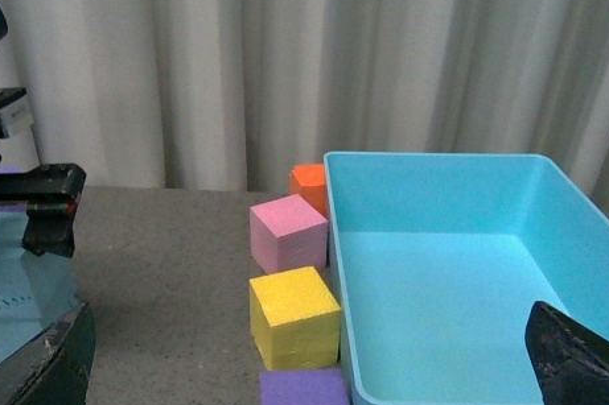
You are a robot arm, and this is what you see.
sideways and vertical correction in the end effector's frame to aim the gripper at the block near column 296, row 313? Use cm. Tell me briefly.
Move the gripper 2.2 centimeters right and 21.5 centimeters down.
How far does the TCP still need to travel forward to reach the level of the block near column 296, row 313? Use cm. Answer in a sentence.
The forward offset of the block near column 296, row 313 from the gripper's fingertips along the approach axis is 23.5 centimeters.
